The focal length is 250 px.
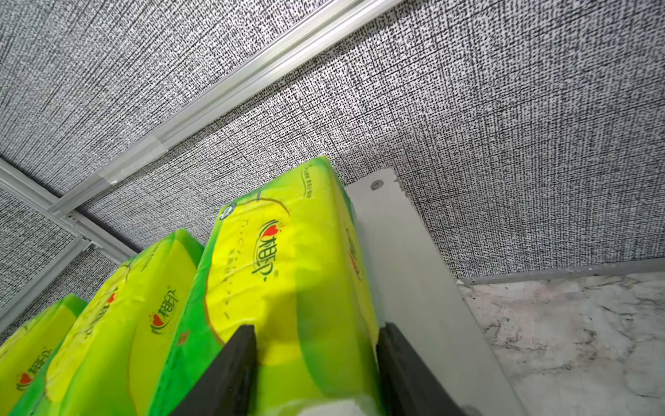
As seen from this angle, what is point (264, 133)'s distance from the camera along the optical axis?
37.1 centimetres

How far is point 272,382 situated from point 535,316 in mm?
481

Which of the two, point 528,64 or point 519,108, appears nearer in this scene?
point 528,64

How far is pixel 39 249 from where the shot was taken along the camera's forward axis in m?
0.544

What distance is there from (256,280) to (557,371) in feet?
1.498

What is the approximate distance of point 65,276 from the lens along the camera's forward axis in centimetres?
57.6

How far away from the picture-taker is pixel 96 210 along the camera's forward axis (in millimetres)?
600

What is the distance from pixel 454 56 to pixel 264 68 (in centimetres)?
21.0

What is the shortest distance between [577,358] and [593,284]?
11.2cm

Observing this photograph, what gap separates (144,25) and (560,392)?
694mm

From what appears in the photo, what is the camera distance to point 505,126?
1.038ft

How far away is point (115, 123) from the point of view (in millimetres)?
402

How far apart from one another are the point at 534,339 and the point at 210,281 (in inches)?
18.70

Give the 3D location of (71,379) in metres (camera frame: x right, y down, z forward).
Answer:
(-0.153, 0.094, 0.135)

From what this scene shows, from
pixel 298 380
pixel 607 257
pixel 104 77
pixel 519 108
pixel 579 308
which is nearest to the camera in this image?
pixel 298 380

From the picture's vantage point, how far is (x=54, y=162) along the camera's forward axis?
495 mm

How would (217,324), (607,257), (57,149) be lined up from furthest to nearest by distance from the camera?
(57,149), (607,257), (217,324)

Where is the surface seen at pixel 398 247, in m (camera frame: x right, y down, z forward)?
(0.045, 0.025, 0.174)

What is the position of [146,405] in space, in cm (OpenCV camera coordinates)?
(-11.4, 11.3, 14.6)

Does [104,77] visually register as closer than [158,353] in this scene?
No

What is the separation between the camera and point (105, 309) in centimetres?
17.4

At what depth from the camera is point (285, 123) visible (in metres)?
0.353
